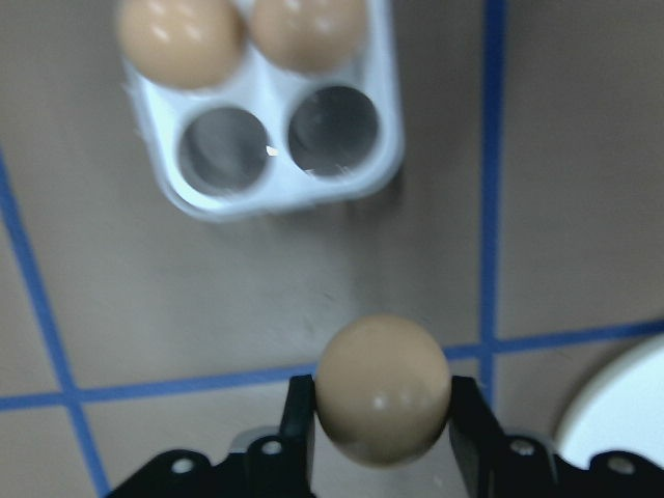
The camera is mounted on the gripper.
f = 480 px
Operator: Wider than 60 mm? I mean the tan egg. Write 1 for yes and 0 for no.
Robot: 0
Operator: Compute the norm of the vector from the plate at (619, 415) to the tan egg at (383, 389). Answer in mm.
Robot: 256
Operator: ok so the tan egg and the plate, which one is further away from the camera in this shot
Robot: plate
